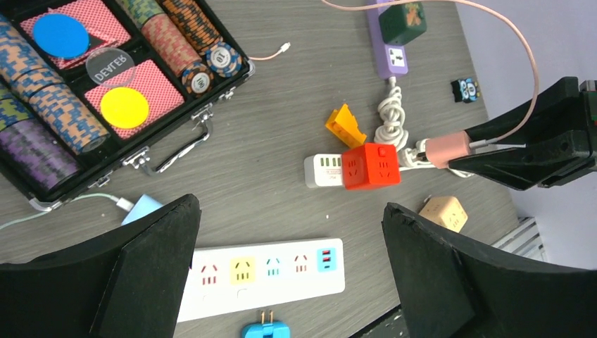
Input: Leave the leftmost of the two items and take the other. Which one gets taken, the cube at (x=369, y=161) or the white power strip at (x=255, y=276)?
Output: The cube
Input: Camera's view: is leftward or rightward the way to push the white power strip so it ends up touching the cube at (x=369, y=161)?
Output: Rightward
